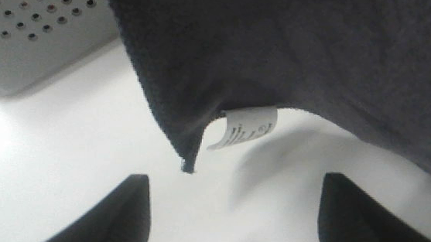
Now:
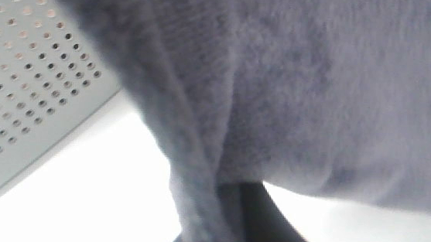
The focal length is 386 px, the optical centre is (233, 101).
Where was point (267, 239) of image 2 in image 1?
on the gripper
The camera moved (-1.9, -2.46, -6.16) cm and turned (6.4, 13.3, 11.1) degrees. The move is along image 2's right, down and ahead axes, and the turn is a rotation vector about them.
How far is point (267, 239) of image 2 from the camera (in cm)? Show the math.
Match in image 1: it moves with the camera, so can't triangulate
Depth by eye ~ 8.1 cm
